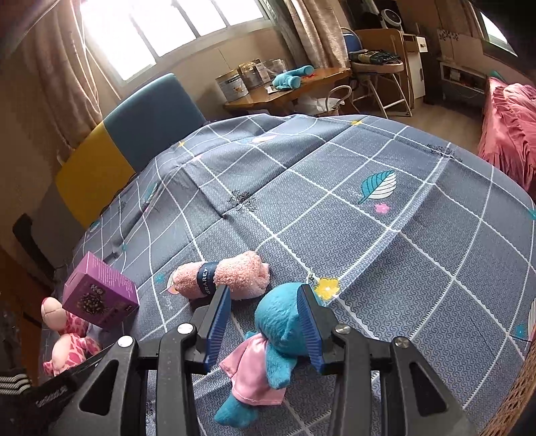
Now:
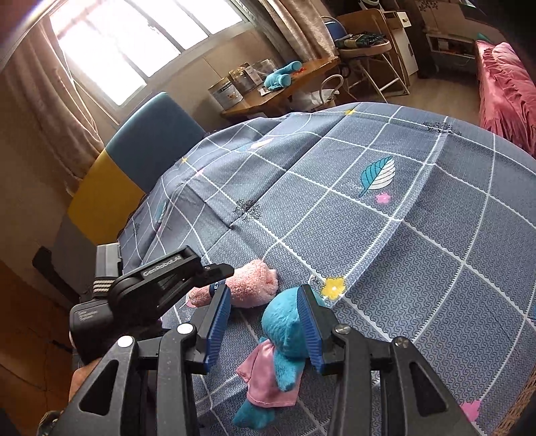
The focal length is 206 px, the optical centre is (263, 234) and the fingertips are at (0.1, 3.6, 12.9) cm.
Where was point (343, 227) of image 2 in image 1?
[340, 230]
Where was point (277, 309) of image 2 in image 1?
[276, 302]
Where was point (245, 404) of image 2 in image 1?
[230, 400]
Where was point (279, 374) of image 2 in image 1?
[271, 371]
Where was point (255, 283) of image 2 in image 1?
[248, 274]
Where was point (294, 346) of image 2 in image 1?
[291, 342]
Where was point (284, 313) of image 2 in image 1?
[285, 306]
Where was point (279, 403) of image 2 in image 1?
[266, 402]
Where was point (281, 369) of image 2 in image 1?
[274, 365]
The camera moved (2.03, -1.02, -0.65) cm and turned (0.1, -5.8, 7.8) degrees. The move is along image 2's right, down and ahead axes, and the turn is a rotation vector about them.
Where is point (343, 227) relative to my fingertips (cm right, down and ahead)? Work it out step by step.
Match in image 1: (340, 230)
Lens distortion: small
Without the rotation = (340, 230) rotated by (-0.1, 5.8, -7.8) degrees = (363, 218)
Disparity in x = 363 - 343 = 20 px
Pixels from centre = 363 - 263 = 100 px
Depth = (focal length · move right - pixels from centre · move ahead) / disparity = (206 · 2.03 - 100 · (-0.65)) / 20 = (418.18 - (-65)) / 20 = 483.18 / 20 = 24.2 cm
Right of the camera ≈ 9.9 cm
Down from the camera ≈ -0.8 cm
Offset = (right, down, depth) - fingertips = (9.9, -0.8, 24.2) - (0.1, 3.6, 12.9) = (9.8, -4.4, 11.3) cm
Between the fingers? no
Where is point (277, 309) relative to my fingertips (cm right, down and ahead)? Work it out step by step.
Match in image 1: (276, 302)
Lens distortion: small
Without the rotation = (276, 302) rotated by (-0.1, 5.8, -7.8) degrees = (306, 299)
Disparity in x = 306 - 277 = 29 px
Pixels from centre = 306 - 263 = 43 px
Depth = (focal length · move right - pixels from centre · move ahead) / disparity = (206 · 2.03 - 43 · (-0.65)) / 29 = (418.18 - (-27.95)) / 29 = 446.13 / 29 = 15.4 cm
Right of the camera ≈ 1.1 cm
Down from the camera ≈ 5.9 cm
Offset = (right, down, depth) - fingertips = (1.1, 5.9, 15.4) - (0.1, 3.6, 12.9) = (1.0, 2.3, 2.5) cm
Between the fingers? no
